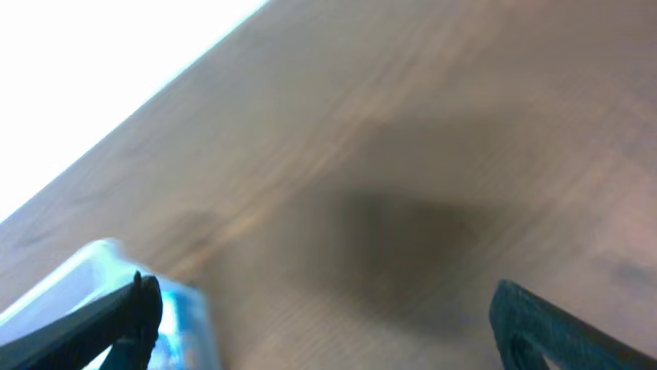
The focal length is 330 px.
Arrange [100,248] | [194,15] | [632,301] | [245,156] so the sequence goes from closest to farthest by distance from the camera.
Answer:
[632,301], [100,248], [245,156], [194,15]

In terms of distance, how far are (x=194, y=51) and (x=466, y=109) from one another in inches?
16.19

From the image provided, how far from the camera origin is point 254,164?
342 millimetres

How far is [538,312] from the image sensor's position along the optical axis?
7.5cm

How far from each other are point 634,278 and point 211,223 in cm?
31.4

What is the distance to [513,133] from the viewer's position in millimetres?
240

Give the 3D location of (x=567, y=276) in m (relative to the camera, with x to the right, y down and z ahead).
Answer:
(0.136, 0.053, 0.186)

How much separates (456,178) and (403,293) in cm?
9.1

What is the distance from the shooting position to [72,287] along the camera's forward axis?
240 millimetres

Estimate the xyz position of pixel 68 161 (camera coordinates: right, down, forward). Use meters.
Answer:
(-0.403, -0.034, 0.517)

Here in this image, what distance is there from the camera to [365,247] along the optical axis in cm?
24.6

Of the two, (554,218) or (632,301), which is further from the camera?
(554,218)

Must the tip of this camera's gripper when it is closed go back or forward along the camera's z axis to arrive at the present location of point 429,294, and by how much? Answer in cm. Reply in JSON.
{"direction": "forward", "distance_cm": 11.7}

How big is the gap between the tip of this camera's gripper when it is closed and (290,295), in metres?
0.168

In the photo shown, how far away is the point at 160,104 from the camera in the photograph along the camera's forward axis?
0.495 meters

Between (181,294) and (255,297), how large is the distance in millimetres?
61

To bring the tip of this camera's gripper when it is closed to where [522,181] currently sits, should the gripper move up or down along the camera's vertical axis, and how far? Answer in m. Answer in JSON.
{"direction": "up", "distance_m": 0.036}

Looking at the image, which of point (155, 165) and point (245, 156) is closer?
point (245, 156)

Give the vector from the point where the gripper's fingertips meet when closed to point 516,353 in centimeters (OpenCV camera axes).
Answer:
(4.9, 0.8, -1.1)

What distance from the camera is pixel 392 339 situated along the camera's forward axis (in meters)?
0.208

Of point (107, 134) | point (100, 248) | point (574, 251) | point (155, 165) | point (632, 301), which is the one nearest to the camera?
point (632, 301)

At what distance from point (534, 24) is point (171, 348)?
386 millimetres

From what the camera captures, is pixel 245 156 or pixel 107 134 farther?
pixel 107 134

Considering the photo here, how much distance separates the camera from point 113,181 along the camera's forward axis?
446 mm

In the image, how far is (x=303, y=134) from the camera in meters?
0.334

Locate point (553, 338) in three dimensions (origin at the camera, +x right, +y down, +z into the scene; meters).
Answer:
(0.049, 0.033, 0.070)

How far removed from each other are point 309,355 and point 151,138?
1.226ft
